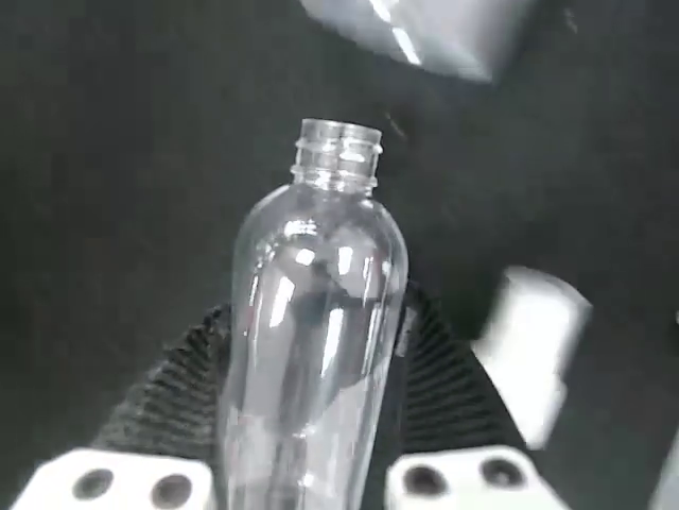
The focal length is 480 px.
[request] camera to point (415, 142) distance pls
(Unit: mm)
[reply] 114
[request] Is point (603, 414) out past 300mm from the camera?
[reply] nope
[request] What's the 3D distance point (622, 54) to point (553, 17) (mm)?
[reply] 17
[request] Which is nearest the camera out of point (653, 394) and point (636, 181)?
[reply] point (636, 181)
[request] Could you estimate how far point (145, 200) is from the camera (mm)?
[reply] 124
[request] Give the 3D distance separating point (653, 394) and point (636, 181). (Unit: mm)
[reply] 64
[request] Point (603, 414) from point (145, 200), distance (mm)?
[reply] 142
